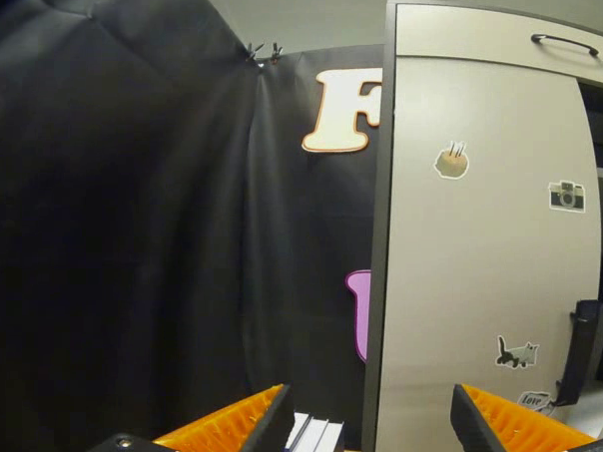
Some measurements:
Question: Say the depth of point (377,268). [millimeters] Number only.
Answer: 318

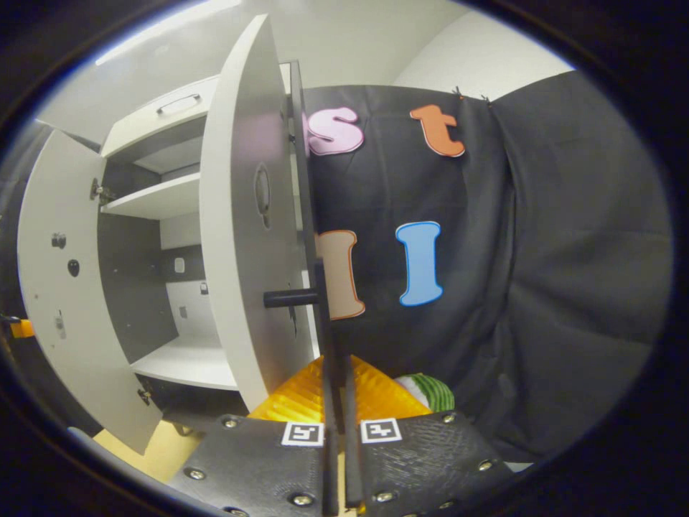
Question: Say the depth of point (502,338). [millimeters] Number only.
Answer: 785

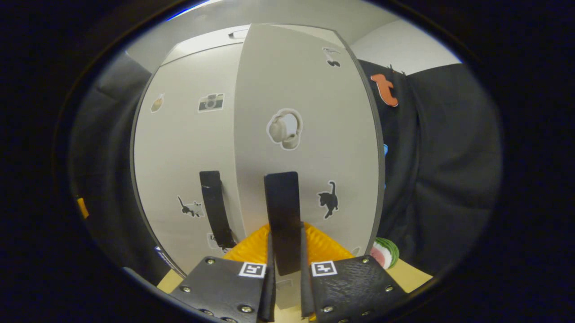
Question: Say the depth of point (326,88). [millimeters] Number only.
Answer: 210

